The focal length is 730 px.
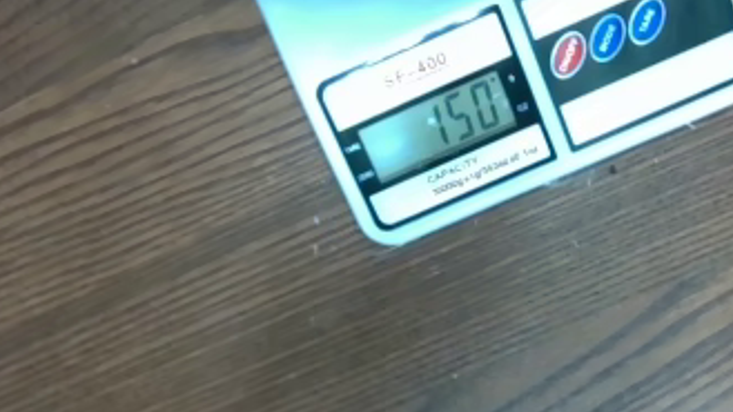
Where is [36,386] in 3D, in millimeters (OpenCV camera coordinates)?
(-131, 73, 301)

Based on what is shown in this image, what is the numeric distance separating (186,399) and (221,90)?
0.399 ft

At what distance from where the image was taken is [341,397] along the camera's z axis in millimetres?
285

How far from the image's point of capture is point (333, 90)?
257 mm

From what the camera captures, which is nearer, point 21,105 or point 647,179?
point 647,179

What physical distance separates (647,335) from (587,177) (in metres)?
0.066

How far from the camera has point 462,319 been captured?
277mm

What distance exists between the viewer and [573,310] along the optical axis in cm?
27.2

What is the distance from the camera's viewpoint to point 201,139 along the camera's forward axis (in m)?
0.286

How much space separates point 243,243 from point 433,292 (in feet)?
0.246

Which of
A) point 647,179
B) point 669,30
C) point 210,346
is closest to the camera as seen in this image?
point 669,30

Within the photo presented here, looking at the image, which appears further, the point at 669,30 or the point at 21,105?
the point at 21,105

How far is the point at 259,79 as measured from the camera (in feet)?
0.924

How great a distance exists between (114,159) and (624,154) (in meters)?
0.192

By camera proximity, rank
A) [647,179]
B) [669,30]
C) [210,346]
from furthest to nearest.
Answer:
[210,346] → [647,179] → [669,30]

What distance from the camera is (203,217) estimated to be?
288 mm

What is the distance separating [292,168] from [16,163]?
0.345 ft

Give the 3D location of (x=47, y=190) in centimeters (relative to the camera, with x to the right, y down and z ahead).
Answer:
(-12.0, -0.5, 29.5)

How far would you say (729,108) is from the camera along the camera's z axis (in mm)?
260

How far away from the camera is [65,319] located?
0.297 metres

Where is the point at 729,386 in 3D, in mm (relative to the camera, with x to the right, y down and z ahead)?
(144, 71, 265)

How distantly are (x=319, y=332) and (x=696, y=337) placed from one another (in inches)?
5.82

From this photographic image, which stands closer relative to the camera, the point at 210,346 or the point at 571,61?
the point at 571,61
